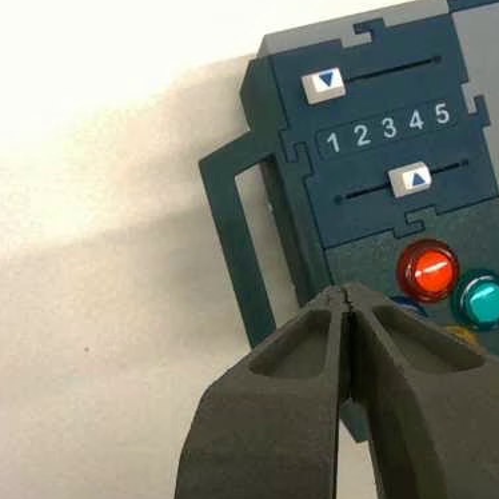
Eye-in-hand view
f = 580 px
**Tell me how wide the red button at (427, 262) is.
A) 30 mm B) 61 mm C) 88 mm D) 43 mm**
A)

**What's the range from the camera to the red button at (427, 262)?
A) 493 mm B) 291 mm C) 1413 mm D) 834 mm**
B)

